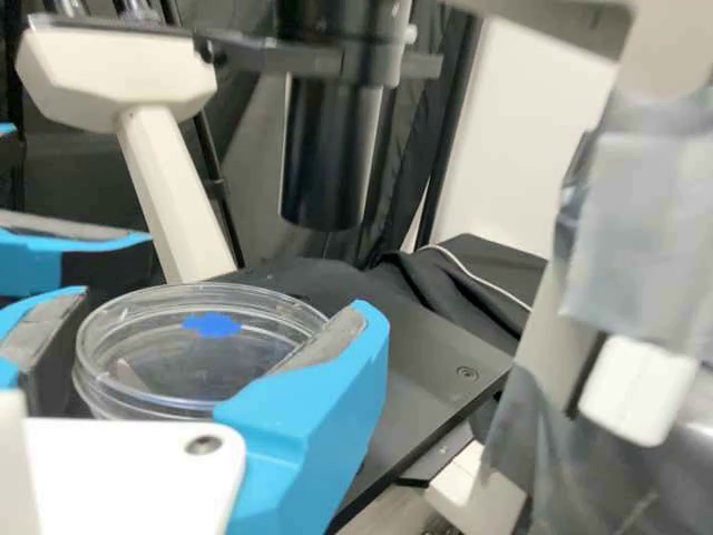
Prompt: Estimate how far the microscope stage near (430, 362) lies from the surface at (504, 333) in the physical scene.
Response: Around 451 mm.

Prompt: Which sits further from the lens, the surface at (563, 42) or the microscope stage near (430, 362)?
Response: The microscope stage near (430, 362) sits farther back.

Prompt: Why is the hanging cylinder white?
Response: The hanging cylinder is actually black, not white.

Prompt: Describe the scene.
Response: A gripper with blue fingers and grey pads holds a clear, round dish above or beside a flat black platform. A black cylinder hangs over the platform, with off-white equipment parts around it. Dark fabric and a pale wall are in the background.

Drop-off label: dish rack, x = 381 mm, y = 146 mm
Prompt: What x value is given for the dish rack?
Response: The dish rack's x value is 381 mm.

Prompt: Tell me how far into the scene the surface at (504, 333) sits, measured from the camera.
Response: 707 mm or so.

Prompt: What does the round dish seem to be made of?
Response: Clear plastic or glass

